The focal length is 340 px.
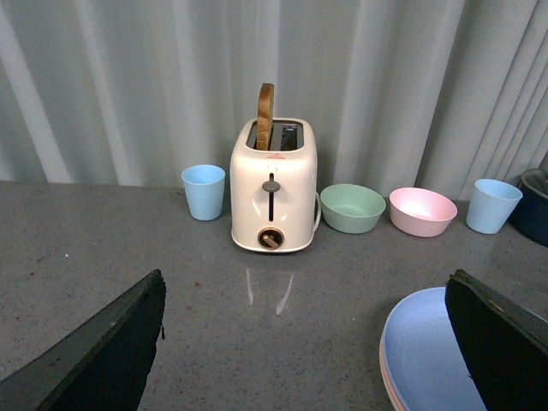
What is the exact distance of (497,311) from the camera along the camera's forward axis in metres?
0.080

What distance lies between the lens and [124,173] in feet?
2.409

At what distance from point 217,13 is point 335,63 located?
224 mm

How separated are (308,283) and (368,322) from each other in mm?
102

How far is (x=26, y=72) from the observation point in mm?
618

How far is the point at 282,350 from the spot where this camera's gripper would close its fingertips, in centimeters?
33.7

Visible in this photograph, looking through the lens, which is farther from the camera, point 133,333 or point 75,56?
point 75,56

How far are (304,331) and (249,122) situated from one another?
1.242ft

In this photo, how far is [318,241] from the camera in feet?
1.974

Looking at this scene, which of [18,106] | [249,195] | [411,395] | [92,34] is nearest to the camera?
[411,395]

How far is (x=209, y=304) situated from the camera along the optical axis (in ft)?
1.531

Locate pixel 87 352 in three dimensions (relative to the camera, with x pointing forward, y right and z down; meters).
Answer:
(0.066, -0.036, 0.028)

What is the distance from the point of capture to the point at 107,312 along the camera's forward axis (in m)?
0.078

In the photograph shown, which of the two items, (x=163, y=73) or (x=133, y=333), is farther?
(x=163, y=73)

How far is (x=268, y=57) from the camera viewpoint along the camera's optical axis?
1.993ft

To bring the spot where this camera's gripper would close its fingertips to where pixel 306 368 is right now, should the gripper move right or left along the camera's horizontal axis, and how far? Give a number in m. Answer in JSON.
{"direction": "right", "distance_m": 0.029}

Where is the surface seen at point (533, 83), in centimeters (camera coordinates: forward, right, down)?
(59.4, 45.5, -22.3)

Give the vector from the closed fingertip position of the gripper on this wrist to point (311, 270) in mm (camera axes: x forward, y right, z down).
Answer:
(432, 50, 71)

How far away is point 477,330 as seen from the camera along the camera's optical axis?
86 mm

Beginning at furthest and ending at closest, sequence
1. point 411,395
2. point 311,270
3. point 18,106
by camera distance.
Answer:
point 18,106 > point 311,270 > point 411,395

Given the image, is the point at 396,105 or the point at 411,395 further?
the point at 396,105

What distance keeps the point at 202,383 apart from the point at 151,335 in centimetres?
32.2

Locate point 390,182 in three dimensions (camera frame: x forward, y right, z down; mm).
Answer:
(721, 247, -59)

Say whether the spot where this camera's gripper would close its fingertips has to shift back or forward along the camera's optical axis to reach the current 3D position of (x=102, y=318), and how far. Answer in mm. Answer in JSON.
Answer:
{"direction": "back", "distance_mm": 26}

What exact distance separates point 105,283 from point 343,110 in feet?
1.651

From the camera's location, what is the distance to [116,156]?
0.710 metres

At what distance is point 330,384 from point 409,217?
0.349 metres
